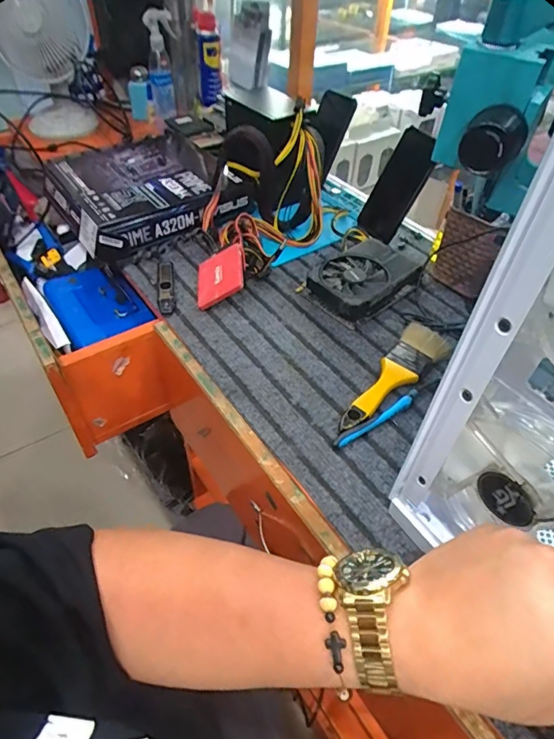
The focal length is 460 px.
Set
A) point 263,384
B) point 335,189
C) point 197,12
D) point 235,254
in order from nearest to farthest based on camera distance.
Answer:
point 263,384, point 235,254, point 335,189, point 197,12

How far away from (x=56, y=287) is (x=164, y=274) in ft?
0.733

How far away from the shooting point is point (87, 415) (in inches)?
25.47

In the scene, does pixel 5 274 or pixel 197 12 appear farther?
pixel 197 12

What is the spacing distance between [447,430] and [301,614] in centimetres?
15.5

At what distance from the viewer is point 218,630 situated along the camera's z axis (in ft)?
0.909

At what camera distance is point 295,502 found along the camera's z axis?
43.5 centimetres

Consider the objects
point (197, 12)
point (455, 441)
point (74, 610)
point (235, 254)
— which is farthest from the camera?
point (197, 12)

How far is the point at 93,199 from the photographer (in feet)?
2.328

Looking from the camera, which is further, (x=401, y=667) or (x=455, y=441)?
(x=455, y=441)

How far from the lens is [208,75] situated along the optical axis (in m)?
1.010

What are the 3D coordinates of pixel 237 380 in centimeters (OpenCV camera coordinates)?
(-4.7, 1.3, 53.4)

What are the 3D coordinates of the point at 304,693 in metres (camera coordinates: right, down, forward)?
(0.043, 0.525, 0.742)

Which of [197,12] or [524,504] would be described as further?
[197,12]

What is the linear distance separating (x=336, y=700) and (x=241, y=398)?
54.9 cm

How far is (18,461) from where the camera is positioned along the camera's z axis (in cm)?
137.3

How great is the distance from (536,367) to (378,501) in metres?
0.218

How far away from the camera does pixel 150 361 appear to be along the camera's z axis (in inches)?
26.11

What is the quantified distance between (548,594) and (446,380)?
128 mm

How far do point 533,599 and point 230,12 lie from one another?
3.636 feet

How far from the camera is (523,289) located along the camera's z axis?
0.232 m

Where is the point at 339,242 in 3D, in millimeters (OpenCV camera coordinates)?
(102, -211, 758)

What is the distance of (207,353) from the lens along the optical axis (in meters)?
0.566
